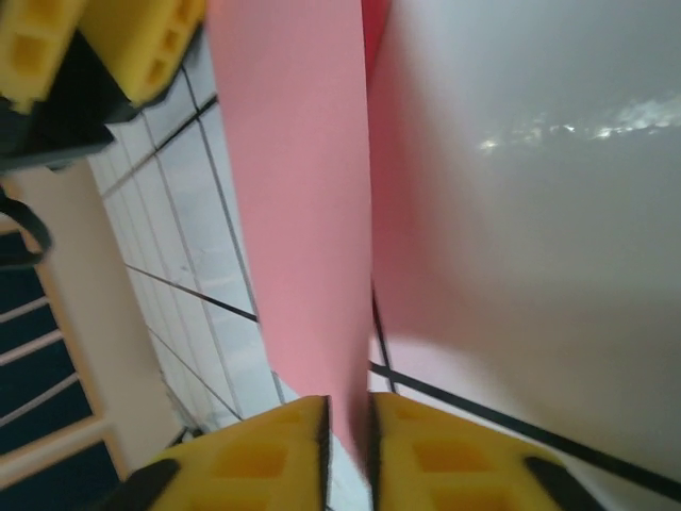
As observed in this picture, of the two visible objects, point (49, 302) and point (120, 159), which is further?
point (49, 302)

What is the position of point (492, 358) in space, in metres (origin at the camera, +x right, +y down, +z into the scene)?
(0.033, 0.021, 0.091)

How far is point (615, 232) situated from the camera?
0.063m

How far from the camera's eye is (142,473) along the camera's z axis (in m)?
0.062

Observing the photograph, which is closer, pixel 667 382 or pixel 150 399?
pixel 667 382

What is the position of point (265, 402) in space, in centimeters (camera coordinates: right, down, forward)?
(-4.3, 8.3, 24.4)

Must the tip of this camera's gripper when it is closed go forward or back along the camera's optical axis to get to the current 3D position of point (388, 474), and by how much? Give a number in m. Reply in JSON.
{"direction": "back", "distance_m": 0.032}

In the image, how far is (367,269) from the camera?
0.359ft

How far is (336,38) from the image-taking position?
95mm

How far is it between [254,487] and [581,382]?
0.059 meters

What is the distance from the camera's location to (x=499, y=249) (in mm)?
80

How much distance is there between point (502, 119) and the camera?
0.072 m

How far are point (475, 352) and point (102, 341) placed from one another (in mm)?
696

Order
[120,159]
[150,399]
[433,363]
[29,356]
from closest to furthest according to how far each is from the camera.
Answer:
[433,363], [120,159], [29,356], [150,399]

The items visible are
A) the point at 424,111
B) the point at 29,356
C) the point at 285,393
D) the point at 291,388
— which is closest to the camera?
the point at 424,111

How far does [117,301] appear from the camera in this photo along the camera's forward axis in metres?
0.655

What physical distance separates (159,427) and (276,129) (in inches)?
28.91

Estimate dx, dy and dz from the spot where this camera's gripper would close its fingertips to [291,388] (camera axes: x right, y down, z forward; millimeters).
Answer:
(-24, 22, 91)

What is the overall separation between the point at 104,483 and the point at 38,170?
49.9cm

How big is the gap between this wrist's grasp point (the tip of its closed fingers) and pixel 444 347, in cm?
2.8

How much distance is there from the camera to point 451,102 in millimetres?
79

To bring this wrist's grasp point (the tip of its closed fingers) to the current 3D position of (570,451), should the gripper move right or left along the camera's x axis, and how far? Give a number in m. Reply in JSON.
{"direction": "right", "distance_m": 0.043}

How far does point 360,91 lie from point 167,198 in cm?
22.3

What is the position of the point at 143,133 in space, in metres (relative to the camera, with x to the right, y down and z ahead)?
(-0.133, -0.085, 0.282)

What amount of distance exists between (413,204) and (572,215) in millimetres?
36

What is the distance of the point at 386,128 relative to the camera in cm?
9.4

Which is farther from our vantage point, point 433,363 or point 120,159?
point 120,159
